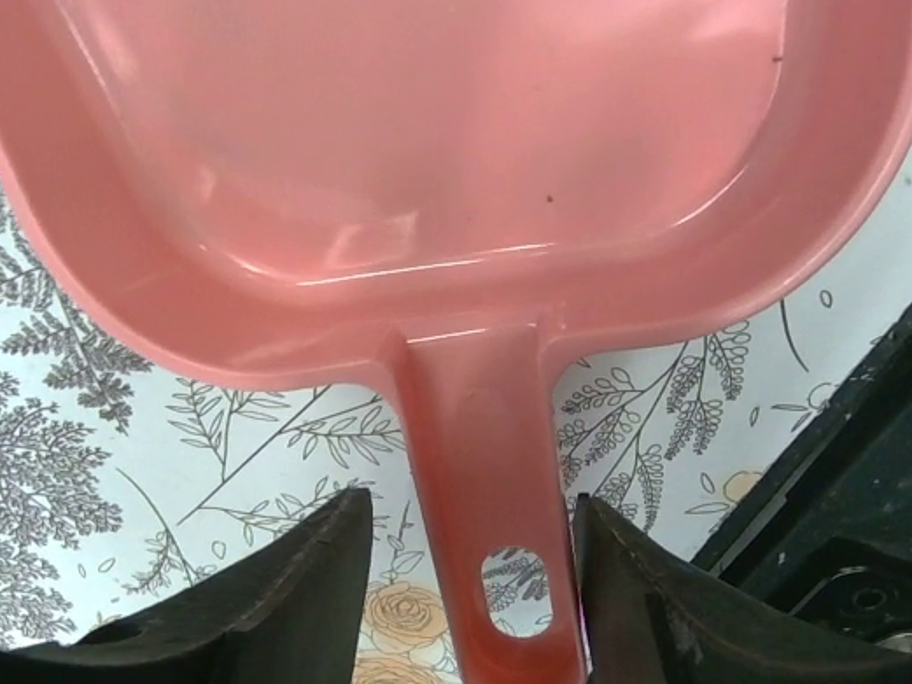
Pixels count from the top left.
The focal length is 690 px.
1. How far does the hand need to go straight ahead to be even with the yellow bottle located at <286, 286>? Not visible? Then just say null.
null
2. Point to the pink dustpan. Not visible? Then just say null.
<457, 175>
